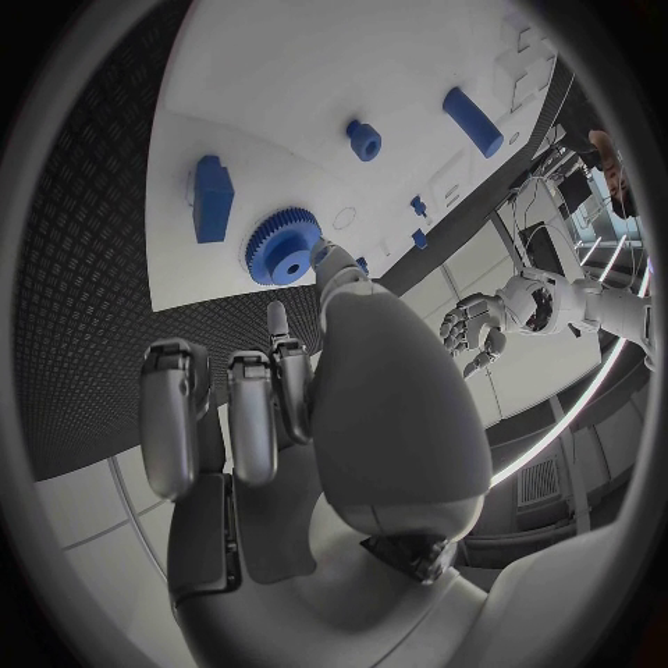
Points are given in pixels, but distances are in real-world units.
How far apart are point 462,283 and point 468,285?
4.8 centimetres

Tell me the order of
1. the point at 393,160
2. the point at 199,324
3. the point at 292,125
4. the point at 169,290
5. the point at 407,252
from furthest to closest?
the point at 407,252 → the point at 199,324 → the point at 393,160 → the point at 169,290 → the point at 292,125

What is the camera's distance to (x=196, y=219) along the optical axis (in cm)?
6.0

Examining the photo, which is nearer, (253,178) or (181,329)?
(253,178)

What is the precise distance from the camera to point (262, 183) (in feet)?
0.274

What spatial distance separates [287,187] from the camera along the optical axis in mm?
96

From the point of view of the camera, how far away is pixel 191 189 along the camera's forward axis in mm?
61

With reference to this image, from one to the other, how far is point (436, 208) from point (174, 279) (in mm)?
324

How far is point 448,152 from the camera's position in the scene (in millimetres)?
134

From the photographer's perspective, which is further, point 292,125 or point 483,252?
point 483,252

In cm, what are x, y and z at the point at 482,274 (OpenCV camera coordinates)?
(115.2, -35.9, 111.1)

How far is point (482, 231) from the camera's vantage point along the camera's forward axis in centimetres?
101.5

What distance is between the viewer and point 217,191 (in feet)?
0.170

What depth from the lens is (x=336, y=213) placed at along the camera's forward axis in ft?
0.468

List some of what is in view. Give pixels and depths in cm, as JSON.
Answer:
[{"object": "blue block", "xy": [212, 199], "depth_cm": 5.3}, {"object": "gear", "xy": [284, 247], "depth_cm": 11.7}]

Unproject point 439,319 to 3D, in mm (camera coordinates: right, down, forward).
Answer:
(895, -97, 1375)

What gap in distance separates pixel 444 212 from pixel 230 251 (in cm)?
33.2
